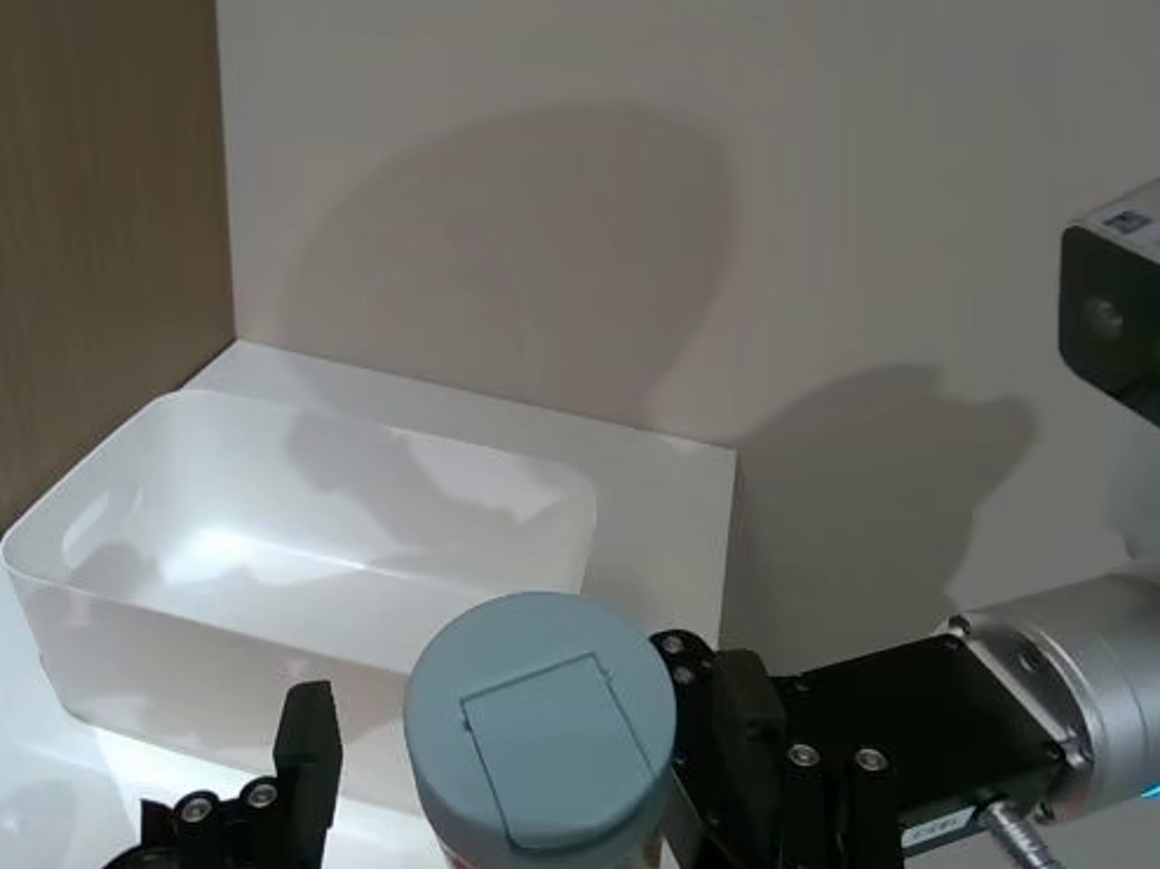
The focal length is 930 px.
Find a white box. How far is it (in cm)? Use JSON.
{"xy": [240, 548], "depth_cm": 65.9}
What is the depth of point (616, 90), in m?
0.705
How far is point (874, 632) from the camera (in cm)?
87.2
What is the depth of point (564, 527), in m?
0.599
